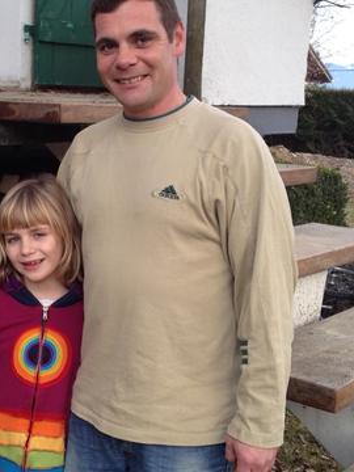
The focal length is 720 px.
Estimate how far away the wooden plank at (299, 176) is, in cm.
376.4
